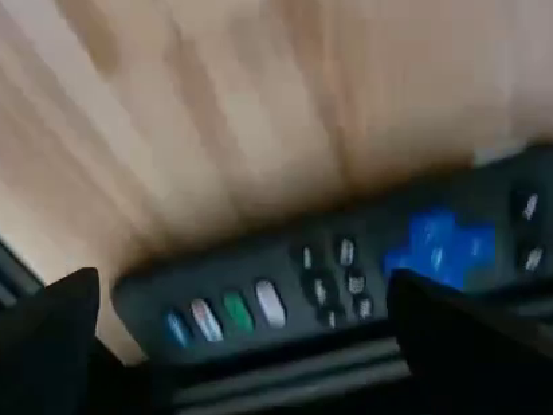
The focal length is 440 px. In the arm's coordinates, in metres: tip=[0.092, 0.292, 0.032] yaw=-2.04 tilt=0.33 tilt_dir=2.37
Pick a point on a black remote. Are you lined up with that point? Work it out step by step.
Black remote: at (491, 226)
Where the gripper would land: (260, 200)
Gap right in the image ~ 0.066 m
Gap up in the image ~ 0.004 m
Image right, in the arm's axes = (cos(yaw), sin(yaw)) = (cos(-2.04), sin(-2.04)) = (-0.452, -0.892)
Image up, in the arm's axes = (-sin(yaw), cos(yaw)) = (0.892, -0.452)
Move = gap right * image right + gap up * image up = 0.066 * (-0.452, -0.892) + 0.004 * (0.892, -0.452) = (-0.026, -0.061) m
Goal = tip + move = (0.092, 0.292) + (-0.026, -0.061) = (0.066, 0.231) m
Distance to move = sqrt((-0.026)**2 + (-0.061)**2) = 0.066 m
Lined up (within 0.02 m)? 0.066 >= 0.02, so no
